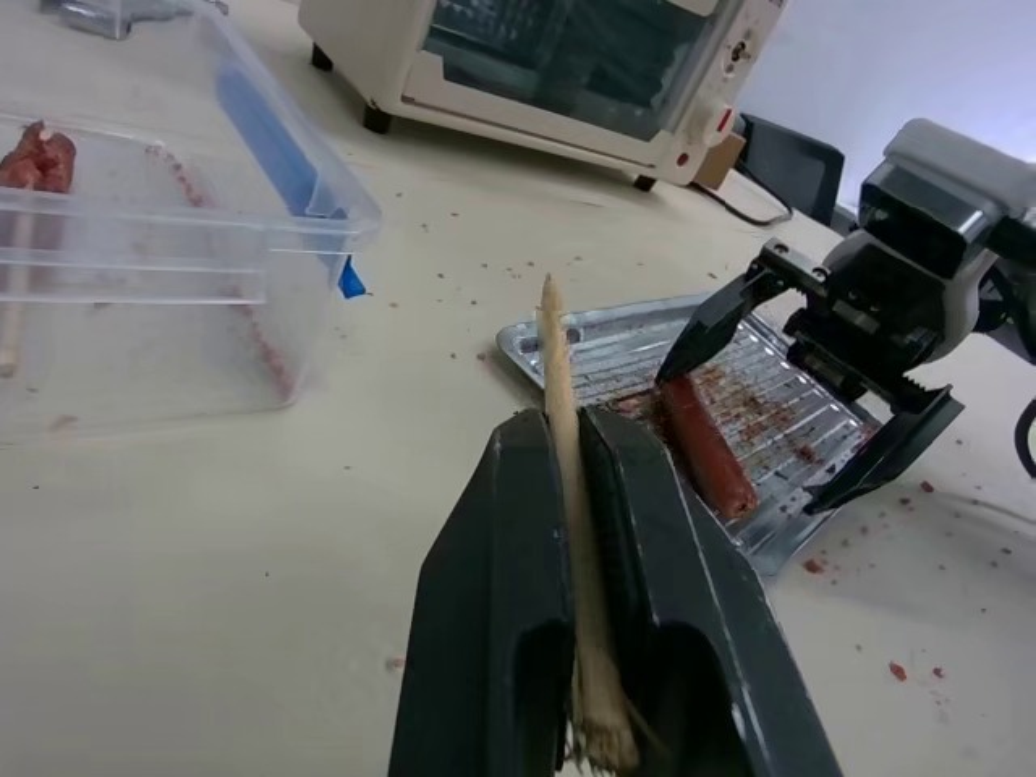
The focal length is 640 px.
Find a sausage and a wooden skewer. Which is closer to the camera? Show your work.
Sausage: pixel (721, 481), depth ≈ 23.9 cm
Wooden skewer: pixel (602, 729), depth ≈ 6.2 cm
Depths: 6.2 < 23.9
Answer: wooden skewer
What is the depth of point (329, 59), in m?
0.451
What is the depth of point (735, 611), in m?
0.062
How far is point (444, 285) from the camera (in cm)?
29.8
